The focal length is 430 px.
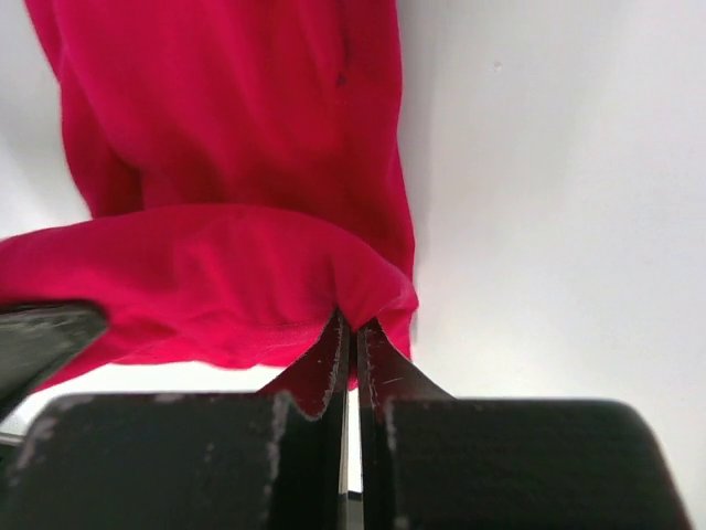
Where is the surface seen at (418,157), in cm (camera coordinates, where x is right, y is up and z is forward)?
(2.5, 4.3, 17.0)

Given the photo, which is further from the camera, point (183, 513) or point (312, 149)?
point (312, 149)

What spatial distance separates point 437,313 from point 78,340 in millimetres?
154

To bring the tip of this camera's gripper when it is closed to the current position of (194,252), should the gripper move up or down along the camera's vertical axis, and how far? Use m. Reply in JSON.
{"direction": "up", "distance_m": 0.022}

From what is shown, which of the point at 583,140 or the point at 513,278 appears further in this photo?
the point at 513,278

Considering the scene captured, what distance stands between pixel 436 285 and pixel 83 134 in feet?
0.559

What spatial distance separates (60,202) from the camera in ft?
0.746

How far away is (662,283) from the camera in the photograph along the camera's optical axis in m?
0.187

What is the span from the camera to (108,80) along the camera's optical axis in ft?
0.536

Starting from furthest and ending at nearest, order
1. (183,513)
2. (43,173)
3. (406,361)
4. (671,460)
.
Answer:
(671,460)
(43,173)
(406,361)
(183,513)

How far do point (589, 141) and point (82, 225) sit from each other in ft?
0.623

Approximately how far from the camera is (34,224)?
0.785 ft

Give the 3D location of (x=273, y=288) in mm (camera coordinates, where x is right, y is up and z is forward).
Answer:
(-31, -9, 163)

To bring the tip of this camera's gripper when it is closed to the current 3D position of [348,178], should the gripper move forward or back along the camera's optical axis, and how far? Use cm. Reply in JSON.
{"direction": "forward", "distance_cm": 2.2}

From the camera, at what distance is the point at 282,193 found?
0.180 m

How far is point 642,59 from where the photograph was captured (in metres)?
0.144

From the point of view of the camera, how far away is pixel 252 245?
0.524 feet

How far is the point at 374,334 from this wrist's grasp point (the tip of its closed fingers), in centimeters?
3.3

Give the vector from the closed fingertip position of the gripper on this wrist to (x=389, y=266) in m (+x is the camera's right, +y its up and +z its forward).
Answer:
(0.013, 0.017, 0.002)

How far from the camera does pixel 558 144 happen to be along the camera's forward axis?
0.529ft

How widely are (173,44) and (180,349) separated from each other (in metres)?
0.122

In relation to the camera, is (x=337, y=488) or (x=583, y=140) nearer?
(x=337, y=488)

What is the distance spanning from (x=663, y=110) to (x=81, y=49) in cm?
21.3

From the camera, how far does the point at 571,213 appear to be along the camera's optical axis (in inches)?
6.96

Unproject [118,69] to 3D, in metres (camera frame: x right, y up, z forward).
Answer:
(-0.089, 0.074, 0.162)

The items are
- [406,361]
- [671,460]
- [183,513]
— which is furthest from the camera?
[671,460]

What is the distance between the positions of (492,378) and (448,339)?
37mm
